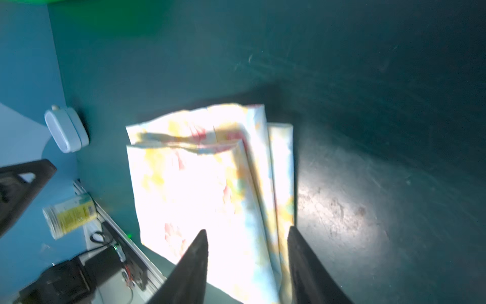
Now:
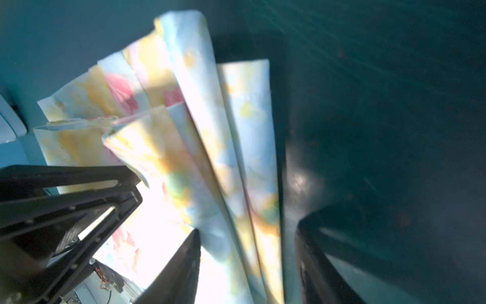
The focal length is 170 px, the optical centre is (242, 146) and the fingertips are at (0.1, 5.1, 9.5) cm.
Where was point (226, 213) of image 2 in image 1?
[259, 208]
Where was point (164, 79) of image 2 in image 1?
[231, 126]
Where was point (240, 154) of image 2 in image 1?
[273, 172]
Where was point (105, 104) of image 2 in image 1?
[179, 134]
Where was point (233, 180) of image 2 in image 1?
[270, 186]
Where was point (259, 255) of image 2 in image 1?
[279, 238]
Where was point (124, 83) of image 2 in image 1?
[202, 124]
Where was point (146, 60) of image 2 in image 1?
[221, 115]
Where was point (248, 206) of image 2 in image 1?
[275, 203]
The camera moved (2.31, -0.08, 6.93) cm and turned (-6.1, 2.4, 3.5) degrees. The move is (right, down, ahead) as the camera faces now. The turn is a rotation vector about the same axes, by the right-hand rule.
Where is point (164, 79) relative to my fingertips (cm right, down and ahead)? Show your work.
Match in image 1: (231, 126)
Lens distortion: small
With the camera's turn undone = (231, 126) rotated by (6.1, -2.4, -3.5) degrees = (222, 108)
Disparity in x = 222 − 164 = 58 px
Pixels from centre = 222 − 242 = -20 px
Depth = (focal length × move right − pixels from centre × move ahead) ÷ disparity = (170 × 2.31 − (-20) × 6.93) ÷ 58 = (392.7 − (-138.6)) ÷ 58 = 531.3 ÷ 58 = 9.2 cm
Right of the camera ≈ -4.2 cm
Down from the camera ≈ -3.4 cm
From the fingertips = (right, down, depth) − fingertips = (-4.2, -3.4, 9.2) − (0.1, 5.1, 9.5) = (-4.3, -8.5, -0.3) cm
Is that point where the fingertips would close? no
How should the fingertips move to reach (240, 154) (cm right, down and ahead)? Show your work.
Match in image 1: (273, 172)
Lens distortion: small
With the camera's turn undone = (273, 172) rotated by (6.1, -2.4, -3.5) degrees = (266, 152)
Disparity in x = 266 − 240 = 26 px
Pixels from centre = 266 − 242 = 24 px
Depth = (focal length × move right − pixels from centre × move ahead) ÷ disparity = (170 × 2.31 − 24 × 6.93) ÷ 26 = (392.7 − 166.32) ÷ 26 = 226.38 ÷ 26 = 8.7 cm
Right of the camera = (x − centre x) × depth ÷ focal length = (240 − 242) × 8.7 ÷ 170 = -0.1 cm
Down from the camera = (y − centre y) × depth ÷ focal length = (154 − 146) × 8.7 ÷ 170 = 0.4 cm
From the fingertips = (right, down, depth) − fingertips = (-0.1, 0.4, 8.7) − (0.1, 5.1, 9.5) = (-0.2, -4.7, -0.8) cm
Is that point where the fingertips would close? no
